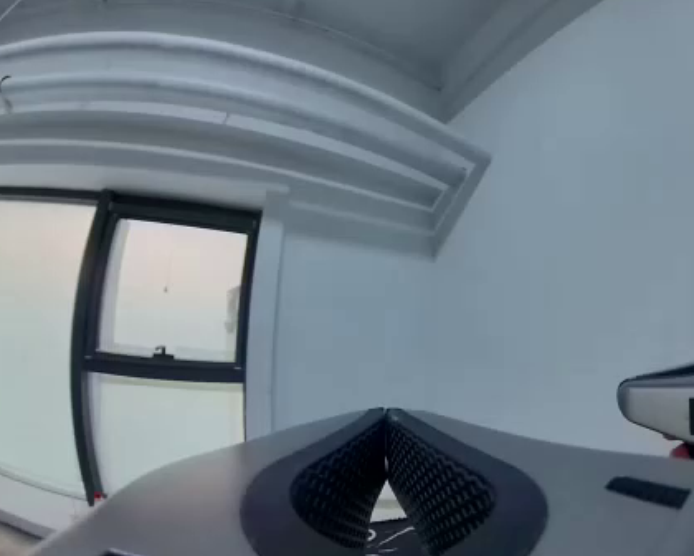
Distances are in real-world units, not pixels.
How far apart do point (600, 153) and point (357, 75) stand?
1.552 m

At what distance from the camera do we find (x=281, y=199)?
3.976 ft

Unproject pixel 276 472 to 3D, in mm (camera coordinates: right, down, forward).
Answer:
(-21, 55, 60)

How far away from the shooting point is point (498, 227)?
3.468 feet

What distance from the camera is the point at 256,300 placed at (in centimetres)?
107.9

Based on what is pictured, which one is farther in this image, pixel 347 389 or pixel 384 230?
pixel 384 230

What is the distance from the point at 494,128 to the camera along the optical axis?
1.099m

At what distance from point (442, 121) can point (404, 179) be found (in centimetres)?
67.6

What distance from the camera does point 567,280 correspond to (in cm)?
71.3

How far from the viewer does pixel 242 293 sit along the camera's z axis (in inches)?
52.81

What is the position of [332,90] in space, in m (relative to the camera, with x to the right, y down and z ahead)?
(-0.073, -0.734, 0.854)

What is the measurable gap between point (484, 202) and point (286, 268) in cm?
106.2

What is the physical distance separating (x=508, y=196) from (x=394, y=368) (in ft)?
3.470

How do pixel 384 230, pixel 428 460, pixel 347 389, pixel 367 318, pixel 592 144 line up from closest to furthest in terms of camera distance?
pixel 428 460 → pixel 592 144 → pixel 347 389 → pixel 367 318 → pixel 384 230

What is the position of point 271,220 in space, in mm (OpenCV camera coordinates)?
(-361, -272, 1173)

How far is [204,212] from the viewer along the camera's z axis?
1.320m

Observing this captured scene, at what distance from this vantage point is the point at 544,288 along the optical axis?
80.2 centimetres

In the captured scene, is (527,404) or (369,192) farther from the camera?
(369,192)

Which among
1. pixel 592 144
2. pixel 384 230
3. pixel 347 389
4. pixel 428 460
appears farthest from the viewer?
pixel 384 230

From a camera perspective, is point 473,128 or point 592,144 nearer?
point 592,144

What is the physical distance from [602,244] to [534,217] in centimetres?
31.9

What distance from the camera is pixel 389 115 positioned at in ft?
3.109

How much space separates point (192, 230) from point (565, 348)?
1.851m
